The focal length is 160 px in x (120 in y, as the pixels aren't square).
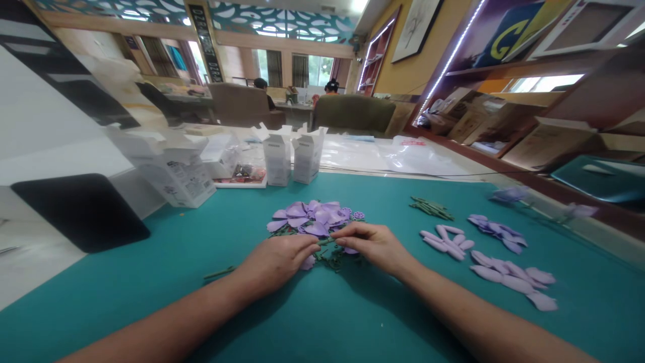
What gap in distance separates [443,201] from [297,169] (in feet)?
1.625

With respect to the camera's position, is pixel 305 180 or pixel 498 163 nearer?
pixel 305 180

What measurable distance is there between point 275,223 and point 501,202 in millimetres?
731

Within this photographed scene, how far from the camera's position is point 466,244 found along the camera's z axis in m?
0.348

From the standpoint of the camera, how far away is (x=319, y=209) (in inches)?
15.52

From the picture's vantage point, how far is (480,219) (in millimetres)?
432

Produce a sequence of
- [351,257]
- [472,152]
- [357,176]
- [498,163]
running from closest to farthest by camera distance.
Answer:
[351,257] → [357,176] → [498,163] → [472,152]

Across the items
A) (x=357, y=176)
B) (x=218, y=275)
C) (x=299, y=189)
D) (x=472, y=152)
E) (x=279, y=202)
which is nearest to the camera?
(x=218, y=275)

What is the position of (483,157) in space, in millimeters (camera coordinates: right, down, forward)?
(772, -157, 752)

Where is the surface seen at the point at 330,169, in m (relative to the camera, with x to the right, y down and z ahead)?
(0.037, -0.068, 0.638)

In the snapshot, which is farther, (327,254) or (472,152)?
(472,152)

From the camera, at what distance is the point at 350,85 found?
5.196 meters

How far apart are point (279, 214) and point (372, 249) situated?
23.6 cm

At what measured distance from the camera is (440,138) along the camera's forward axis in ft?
3.300

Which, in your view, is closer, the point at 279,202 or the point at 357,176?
the point at 279,202

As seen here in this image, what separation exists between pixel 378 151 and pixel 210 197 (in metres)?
0.816

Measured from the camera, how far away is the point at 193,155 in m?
0.350

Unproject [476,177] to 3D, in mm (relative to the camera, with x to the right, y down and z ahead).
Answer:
(667, -26, 680)

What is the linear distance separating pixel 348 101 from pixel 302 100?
122.56 inches

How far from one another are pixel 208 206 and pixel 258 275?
1.017 ft

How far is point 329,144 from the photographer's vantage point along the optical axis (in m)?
0.960

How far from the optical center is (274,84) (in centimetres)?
542.2

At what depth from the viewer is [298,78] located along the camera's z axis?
535.4 cm
